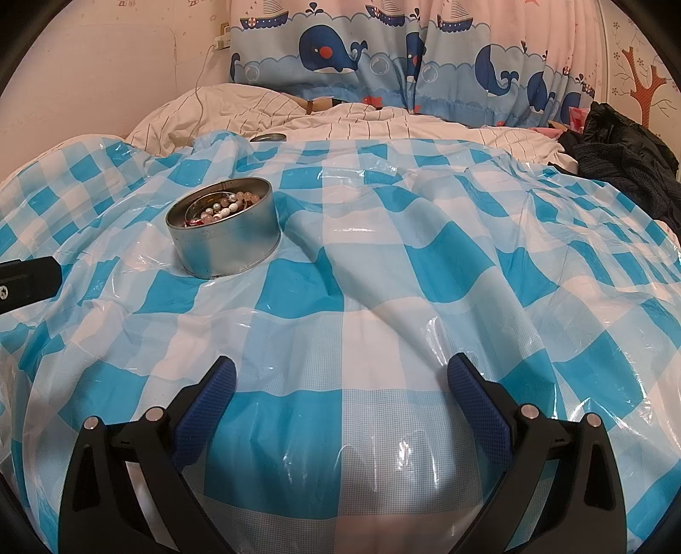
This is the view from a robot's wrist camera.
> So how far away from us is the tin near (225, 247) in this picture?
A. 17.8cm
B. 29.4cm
A
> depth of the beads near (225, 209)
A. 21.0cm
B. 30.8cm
A
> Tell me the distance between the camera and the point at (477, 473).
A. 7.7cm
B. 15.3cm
A
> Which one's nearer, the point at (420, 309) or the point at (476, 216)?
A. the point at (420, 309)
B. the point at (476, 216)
A
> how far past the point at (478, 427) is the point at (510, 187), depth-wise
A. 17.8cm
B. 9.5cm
A
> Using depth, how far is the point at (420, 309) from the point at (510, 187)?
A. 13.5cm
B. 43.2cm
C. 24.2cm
C
